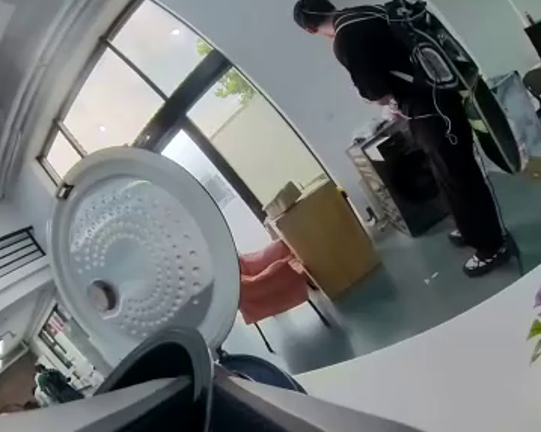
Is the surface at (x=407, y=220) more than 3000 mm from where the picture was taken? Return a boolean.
False
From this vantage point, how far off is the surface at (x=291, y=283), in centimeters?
The surface at (x=291, y=283) sits about 155.3 cm away.
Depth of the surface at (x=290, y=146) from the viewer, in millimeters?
2882 mm.
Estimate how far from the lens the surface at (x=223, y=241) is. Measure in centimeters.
19.8 cm from the camera.
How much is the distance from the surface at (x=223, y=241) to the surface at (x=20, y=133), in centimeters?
Approximately 494.3 cm.
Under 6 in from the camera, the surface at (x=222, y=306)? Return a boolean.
False
